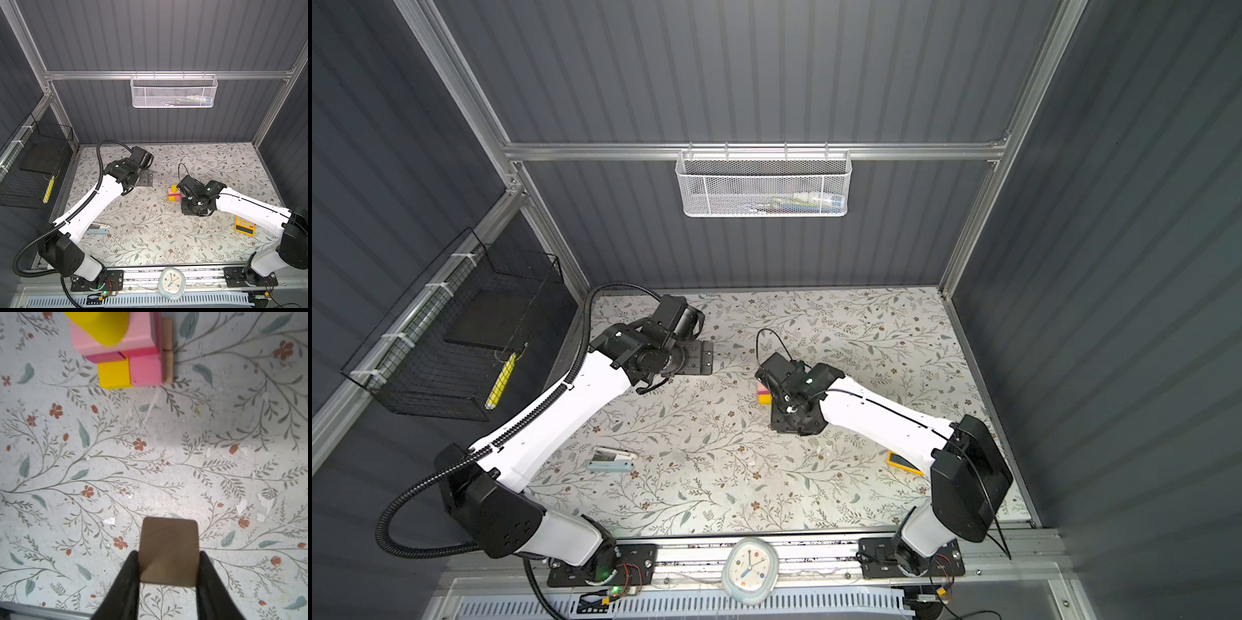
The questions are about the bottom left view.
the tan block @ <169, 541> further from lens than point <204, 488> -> no
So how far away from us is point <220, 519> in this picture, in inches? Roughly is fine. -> 8 in
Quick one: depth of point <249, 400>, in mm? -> 162 mm
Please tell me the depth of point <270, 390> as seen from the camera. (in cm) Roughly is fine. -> 16 cm
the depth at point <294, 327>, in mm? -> 141 mm
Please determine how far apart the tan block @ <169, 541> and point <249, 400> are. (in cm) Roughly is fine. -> 15 cm
